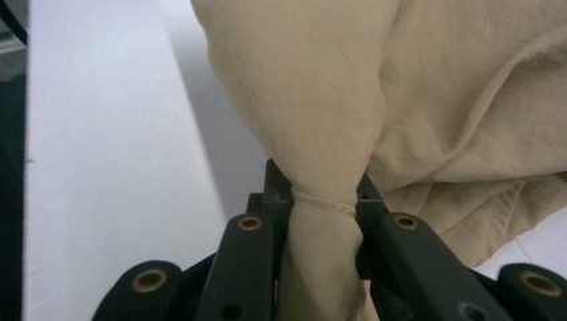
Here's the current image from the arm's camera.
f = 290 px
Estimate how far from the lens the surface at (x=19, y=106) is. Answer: Roughly 25.0cm
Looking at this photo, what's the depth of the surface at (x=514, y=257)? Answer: Roughly 11.0cm
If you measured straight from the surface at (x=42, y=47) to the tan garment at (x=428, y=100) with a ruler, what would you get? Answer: Roughly 21.1cm
